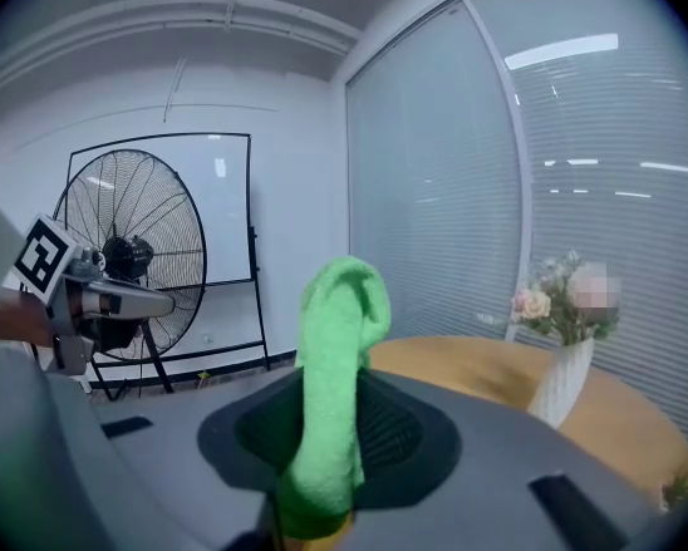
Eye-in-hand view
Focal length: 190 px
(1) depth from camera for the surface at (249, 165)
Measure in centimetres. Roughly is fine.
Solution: 98cm
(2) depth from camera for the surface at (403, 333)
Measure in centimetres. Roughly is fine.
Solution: 105cm
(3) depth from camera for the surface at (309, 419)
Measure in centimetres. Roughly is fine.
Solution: 9cm
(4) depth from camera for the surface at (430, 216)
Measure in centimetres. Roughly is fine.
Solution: 84cm
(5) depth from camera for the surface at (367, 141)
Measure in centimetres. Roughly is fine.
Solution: 115cm
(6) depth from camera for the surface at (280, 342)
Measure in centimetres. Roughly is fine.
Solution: 157cm
